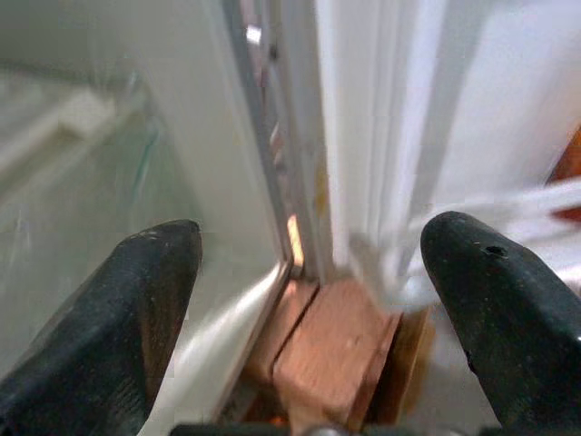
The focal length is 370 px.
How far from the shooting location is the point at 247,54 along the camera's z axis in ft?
0.747

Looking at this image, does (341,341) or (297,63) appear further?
(341,341)

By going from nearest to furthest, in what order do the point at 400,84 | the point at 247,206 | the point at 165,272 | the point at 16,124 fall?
1. the point at 165,272
2. the point at 400,84
3. the point at 16,124
4. the point at 247,206

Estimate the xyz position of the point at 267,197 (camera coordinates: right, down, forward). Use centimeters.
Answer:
(-2.3, -1.8, 33.7)

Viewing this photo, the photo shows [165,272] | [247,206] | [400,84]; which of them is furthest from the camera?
[247,206]

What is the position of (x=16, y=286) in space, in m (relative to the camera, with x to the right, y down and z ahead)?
(-0.175, 0.044, 0.230)

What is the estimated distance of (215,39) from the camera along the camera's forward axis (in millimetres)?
225

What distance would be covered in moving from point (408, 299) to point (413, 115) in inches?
7.04

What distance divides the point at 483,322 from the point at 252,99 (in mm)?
218

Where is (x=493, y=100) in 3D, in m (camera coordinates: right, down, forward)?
(0.148, -0.086, 0.266)

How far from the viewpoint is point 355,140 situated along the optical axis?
0.237 metres

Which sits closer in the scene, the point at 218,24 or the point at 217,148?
the point at 218,24

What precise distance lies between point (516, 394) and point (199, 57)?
0.792 feet

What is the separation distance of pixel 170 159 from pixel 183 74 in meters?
0.091

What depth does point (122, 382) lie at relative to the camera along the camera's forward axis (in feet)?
0.205

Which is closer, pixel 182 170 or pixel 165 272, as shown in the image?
pixel 165 272

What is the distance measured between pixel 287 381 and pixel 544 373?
362mm

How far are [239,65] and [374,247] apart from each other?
160mm

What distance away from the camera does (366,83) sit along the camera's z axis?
0.192 m

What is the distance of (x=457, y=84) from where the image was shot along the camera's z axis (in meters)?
0.250

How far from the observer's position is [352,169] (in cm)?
26.5

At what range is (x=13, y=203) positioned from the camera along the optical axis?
0.212m

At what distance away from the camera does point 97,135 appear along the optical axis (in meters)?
0.250
